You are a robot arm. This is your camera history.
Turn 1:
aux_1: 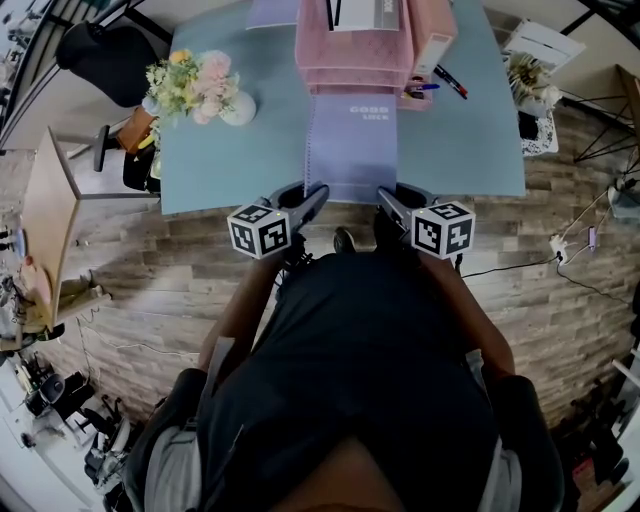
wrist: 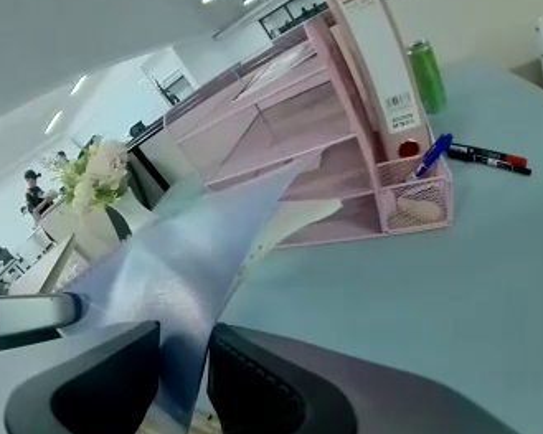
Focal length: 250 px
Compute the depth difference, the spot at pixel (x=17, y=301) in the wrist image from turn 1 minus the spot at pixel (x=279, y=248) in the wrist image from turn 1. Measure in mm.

-332 millimeters

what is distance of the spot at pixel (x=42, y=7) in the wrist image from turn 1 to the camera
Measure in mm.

1456 millimeters

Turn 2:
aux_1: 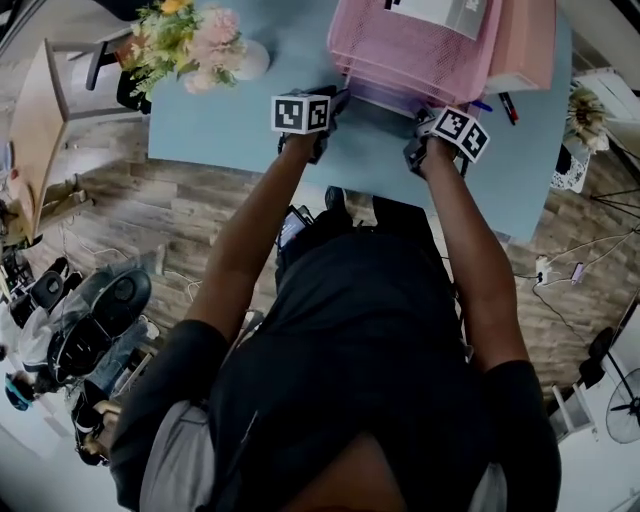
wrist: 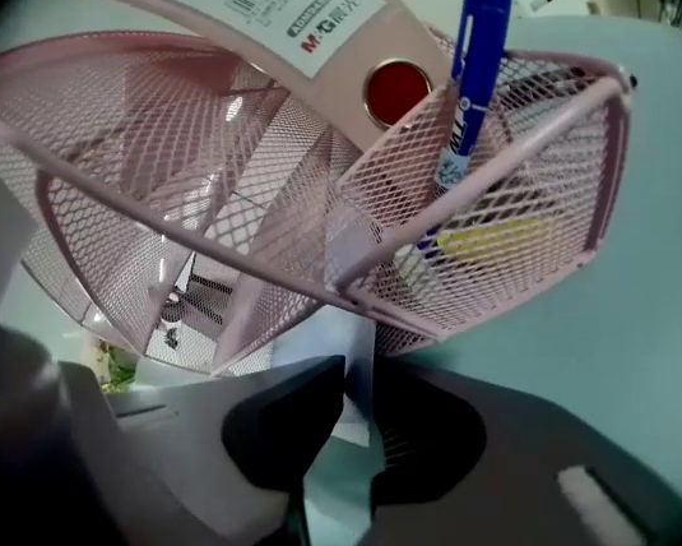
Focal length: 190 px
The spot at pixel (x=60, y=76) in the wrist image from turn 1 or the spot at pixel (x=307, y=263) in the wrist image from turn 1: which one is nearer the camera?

the spot at pixel (x=307, y=263) in the wrist image from turn 1

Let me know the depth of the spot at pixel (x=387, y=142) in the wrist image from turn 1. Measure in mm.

334 millimeters

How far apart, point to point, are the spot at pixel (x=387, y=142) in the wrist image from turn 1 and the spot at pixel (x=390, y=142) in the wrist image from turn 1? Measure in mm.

4 millimeters

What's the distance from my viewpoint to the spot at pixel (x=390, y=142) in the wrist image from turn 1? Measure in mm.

332 millimeters

